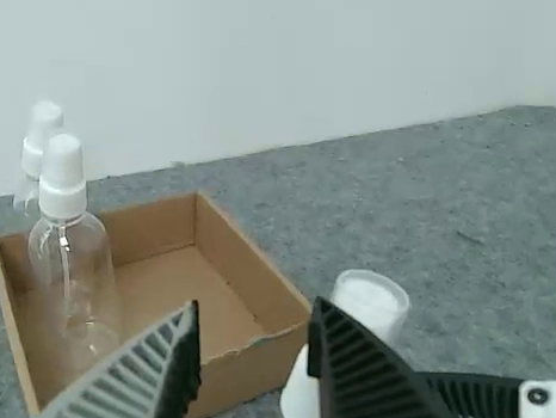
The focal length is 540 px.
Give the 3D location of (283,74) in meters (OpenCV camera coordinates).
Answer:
(0.006, -0.146, 0.593)

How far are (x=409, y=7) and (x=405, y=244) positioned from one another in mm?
294

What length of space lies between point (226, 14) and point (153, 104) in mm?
112

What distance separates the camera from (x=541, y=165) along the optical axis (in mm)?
670

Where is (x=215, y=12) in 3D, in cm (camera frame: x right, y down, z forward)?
(-6.0, -18.7, 51.8)

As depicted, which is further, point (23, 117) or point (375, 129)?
point (375, 129)

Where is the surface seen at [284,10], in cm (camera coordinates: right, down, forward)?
(0.6, -20.3, 55.9)

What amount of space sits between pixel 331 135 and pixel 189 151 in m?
0.190

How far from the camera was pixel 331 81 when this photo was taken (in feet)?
2.098

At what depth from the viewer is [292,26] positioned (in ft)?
1.885

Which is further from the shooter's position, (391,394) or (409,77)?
(409,77)

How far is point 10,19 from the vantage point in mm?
432

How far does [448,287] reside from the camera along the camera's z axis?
47.4cm

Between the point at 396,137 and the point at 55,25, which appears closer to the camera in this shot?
the point at 55,25

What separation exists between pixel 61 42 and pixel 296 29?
0.790 feet

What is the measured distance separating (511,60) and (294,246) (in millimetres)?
478

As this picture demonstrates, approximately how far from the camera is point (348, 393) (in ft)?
0.300

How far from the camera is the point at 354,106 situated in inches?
26.81

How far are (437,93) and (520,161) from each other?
0.144 m

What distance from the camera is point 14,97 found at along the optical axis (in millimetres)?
466

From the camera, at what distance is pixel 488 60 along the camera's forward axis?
0.749m

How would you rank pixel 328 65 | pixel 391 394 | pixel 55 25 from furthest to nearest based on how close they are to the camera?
pixel 328 65, pixel 55 25, pixel 391 394

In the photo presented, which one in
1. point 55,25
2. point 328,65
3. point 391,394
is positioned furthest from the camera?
point 328,65
